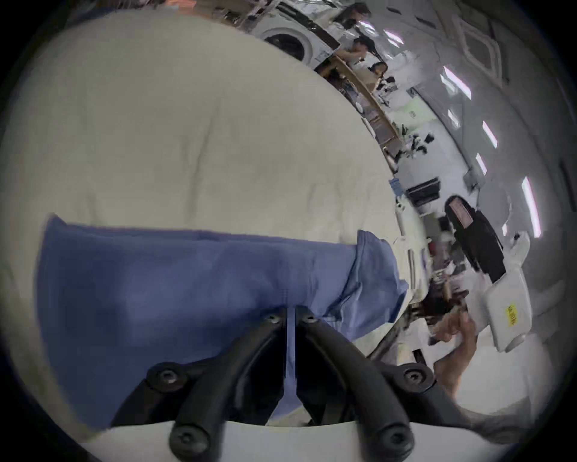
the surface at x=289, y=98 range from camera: 289 millimeters
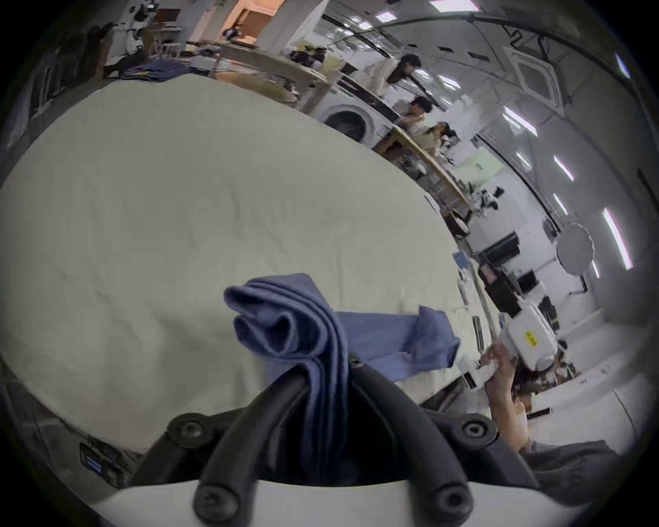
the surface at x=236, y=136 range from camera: 383 millimeters
